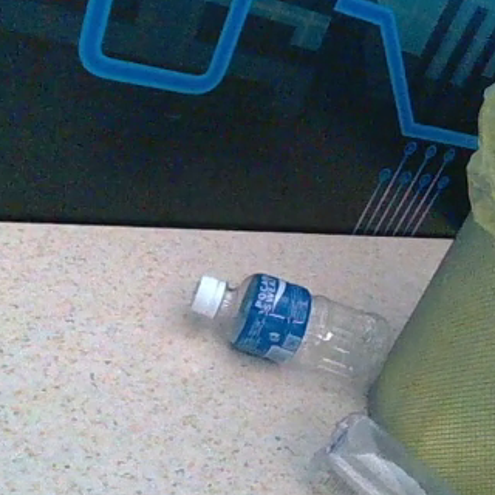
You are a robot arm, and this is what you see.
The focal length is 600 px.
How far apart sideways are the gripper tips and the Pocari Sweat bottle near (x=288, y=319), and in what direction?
Best guess: 1.7 cm right.
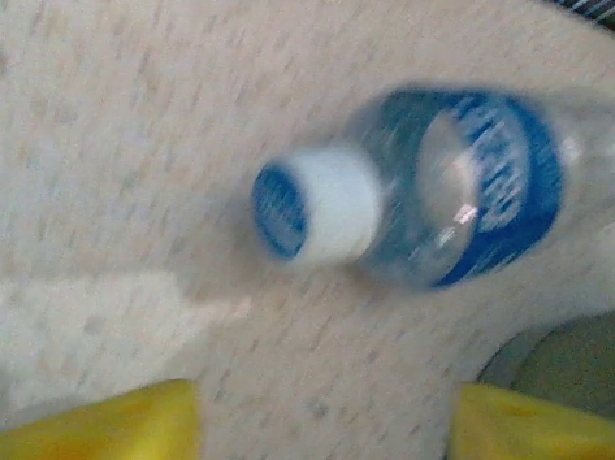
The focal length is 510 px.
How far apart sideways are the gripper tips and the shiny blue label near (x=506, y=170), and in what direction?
Best guess: 4.8 cm right.
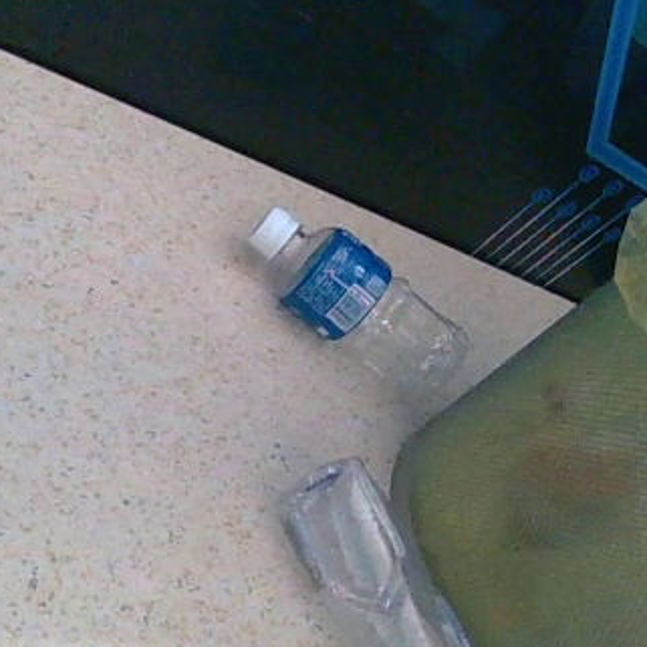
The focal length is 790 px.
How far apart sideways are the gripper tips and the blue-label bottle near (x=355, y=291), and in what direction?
Best guess: 4.0 cm right.
